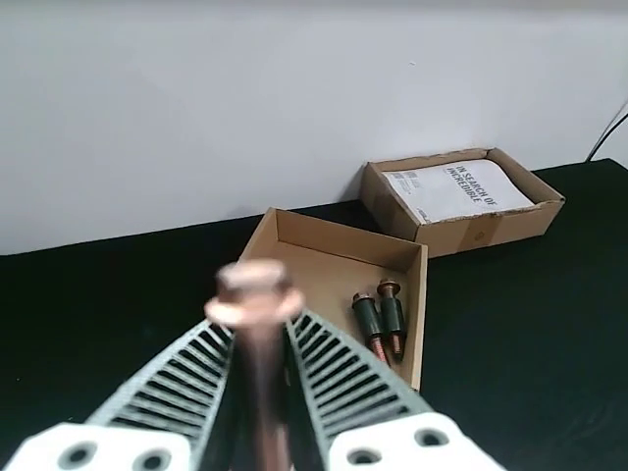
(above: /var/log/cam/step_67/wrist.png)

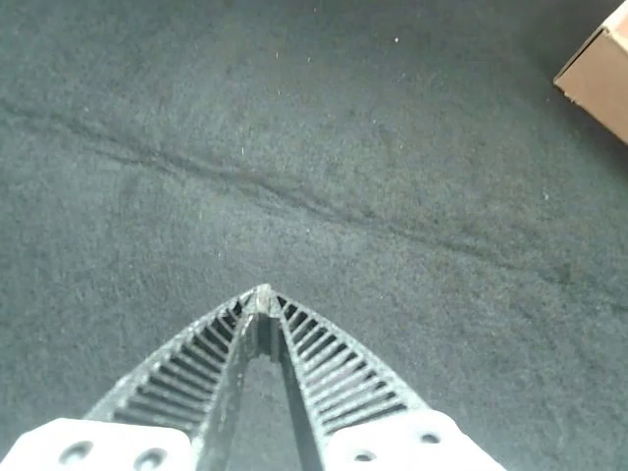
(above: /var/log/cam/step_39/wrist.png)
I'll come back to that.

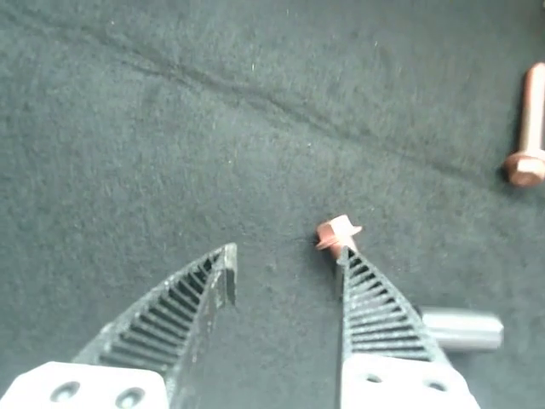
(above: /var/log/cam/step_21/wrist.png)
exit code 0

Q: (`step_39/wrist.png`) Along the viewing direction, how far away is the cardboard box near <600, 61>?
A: Somewhere near 9 in.
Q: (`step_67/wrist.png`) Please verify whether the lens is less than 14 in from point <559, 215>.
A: no
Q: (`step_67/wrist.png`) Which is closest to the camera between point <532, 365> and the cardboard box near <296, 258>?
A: It looks like point <532, 365> is nearer.
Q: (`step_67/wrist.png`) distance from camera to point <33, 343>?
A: 13 in or so.
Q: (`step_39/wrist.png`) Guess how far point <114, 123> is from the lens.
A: The depth is 8 in.
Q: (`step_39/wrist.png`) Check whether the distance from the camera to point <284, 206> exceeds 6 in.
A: yes
